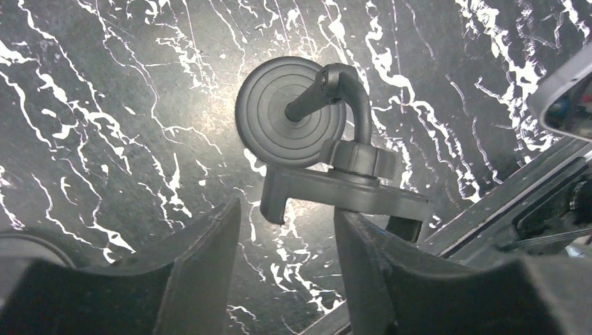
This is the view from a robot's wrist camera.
Looking through the camera, the surface at (360, 23) is about 31.9 cm away.
Ranking the surface at (128, 29) and the surface at (317, 293) by depth, the farther comes out as the surface at (317, 293).
The picture puts the surface at (99, 240) at a depth of 28.8 cm.
Relative to the camera, the surface at (252, 41) sits at a depth of 30.1 cm.
